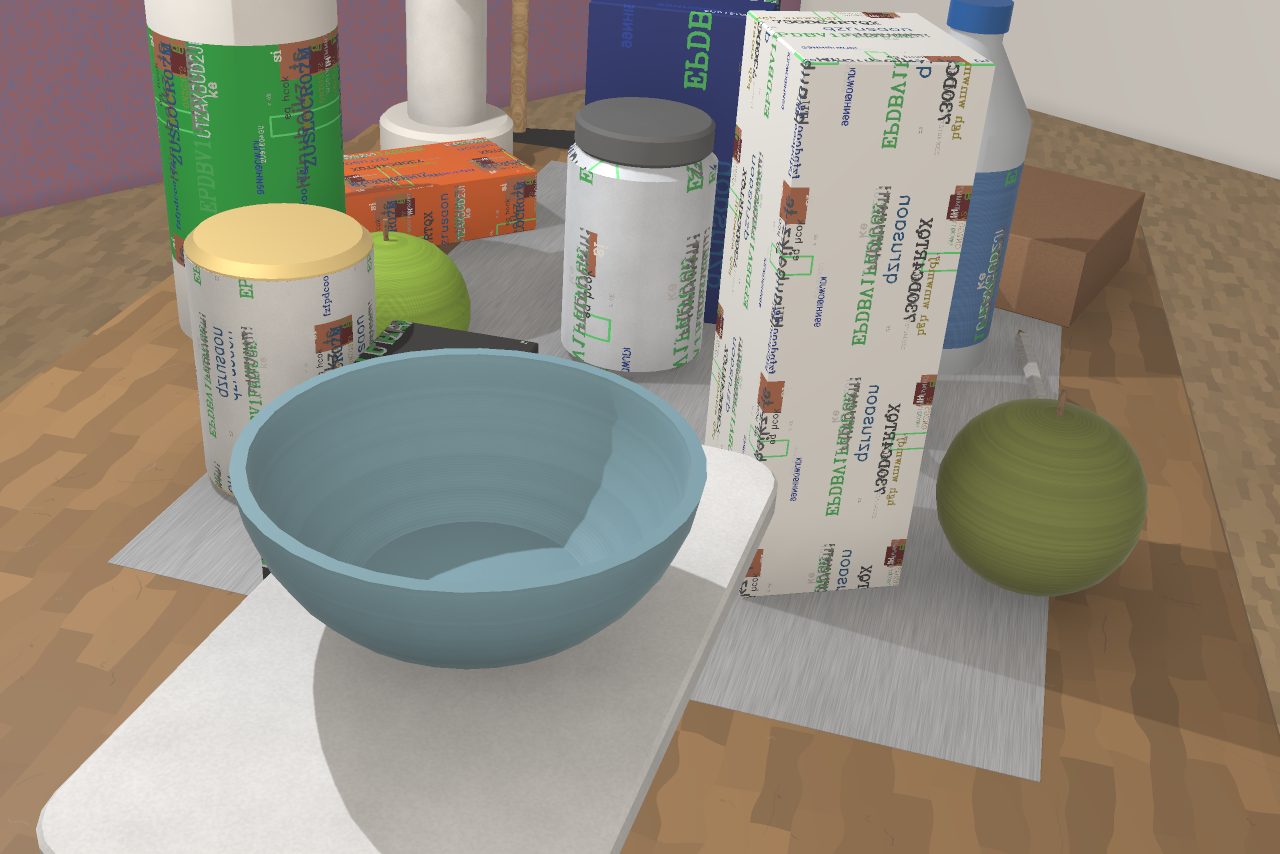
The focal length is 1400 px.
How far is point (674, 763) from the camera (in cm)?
46.8
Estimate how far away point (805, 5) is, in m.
4.823
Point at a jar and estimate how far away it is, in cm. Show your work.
Location: (638, 234)
Opposite edges: (565, 231), (710, 242)
Size in pixels = √((710 − 565)² + (242 − 231)²) = 145 px
True size ≈ 7.1 cm
Depth = focal length × true size / size in pixels = 1400 × 7.1 / 145 = 68.6 cm
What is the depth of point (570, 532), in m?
0.305
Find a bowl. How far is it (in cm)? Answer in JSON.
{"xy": [468, 501], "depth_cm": 31.2}
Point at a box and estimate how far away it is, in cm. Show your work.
Location: (841, 279)
Opposite edges: (816, 591), (873, 12)
Size in pixels = √((873 − 816)² + (591 − 12)²) = 582 px
True size ≈ 22.1 cm
Depth = focal length × true size / size in pixels = 1400 × 22.1 / 582 = 53.2 cm
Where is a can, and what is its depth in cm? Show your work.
Location: (272, 310)
Opposite edges: (194, 355), (376, 336)
Size in pixels = √((376 − 194)² + (355 − 336)²) = 183 px
True size ≈ 7.2 cm
Depth = focal length × true size / size in pixels = 1400 × 7.2 / 183 = 55.1 cm
